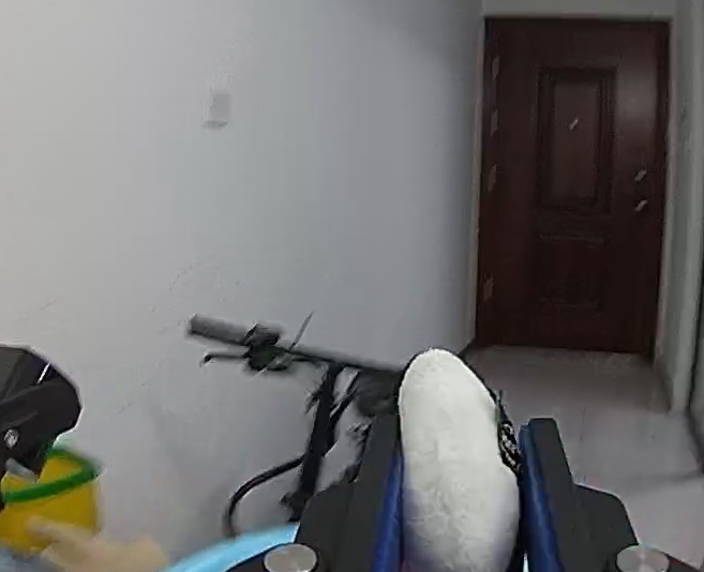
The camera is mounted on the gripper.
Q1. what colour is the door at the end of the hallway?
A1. the door is a dark reddish brown.

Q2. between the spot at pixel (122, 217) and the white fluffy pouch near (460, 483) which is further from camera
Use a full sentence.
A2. Comparing the spot at pixel (122, 217) with the white fluffy pouch near (460, 483), the object at greater depth is the spot at pixel (122, 217).

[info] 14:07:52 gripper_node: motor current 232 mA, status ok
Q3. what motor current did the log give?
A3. 232 mA

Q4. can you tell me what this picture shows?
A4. a gripper holds a fuzzy white item in a hallway, with a bike's handlebars by a pale wall, a yellow and green container at the lower left and a closed door in the background.

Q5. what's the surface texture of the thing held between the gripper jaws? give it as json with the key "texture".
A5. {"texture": "fuzzy"}

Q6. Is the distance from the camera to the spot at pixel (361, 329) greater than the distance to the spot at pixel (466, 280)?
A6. no

